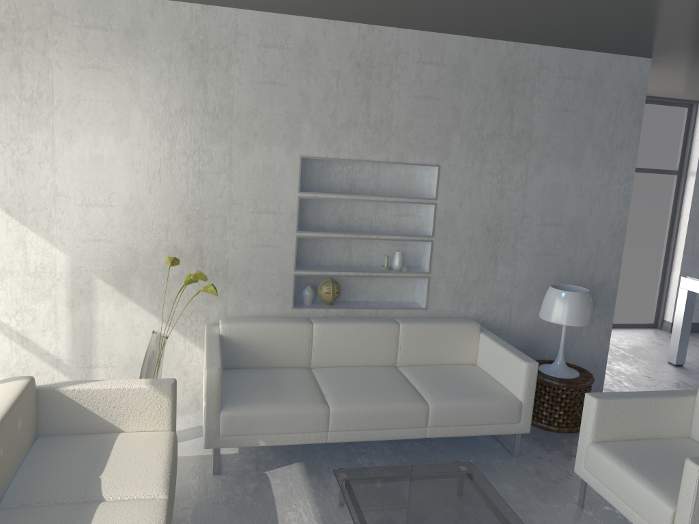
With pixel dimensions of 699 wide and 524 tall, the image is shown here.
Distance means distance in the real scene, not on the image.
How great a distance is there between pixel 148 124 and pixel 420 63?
5.65 ft

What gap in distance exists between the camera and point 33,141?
3.43 m

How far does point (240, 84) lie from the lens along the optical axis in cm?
363

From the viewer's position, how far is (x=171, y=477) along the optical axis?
2.47 m

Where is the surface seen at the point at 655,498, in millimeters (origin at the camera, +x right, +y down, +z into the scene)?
(1297, 1002, 2564)

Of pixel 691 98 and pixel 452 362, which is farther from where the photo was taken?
pixel 691 98

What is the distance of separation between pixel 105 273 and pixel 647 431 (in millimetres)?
3150

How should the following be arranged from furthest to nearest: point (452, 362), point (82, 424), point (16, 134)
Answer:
1. point (452, 362)
2. point (16, 134)
3. point (82, 424)

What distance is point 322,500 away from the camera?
3014 mm

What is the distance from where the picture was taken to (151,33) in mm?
3465

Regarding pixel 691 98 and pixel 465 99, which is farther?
pixel 691 98

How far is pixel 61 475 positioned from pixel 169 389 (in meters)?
0.58

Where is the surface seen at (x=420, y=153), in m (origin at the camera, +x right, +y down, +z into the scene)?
(0.47, -0.71, 3.96)

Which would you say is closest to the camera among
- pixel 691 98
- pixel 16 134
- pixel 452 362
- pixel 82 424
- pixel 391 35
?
pixel 82 424

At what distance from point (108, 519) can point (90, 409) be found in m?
0.74

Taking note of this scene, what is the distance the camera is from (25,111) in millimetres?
3392

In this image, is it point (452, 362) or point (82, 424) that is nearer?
point (82, 424)

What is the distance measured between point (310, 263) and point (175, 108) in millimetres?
1317

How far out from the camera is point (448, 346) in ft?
13.1

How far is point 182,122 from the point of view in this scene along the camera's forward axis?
3591mm

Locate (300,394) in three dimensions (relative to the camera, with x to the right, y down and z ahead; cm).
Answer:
(-27, 73, 335)

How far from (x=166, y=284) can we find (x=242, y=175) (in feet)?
2.70

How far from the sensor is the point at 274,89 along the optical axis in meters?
3.68
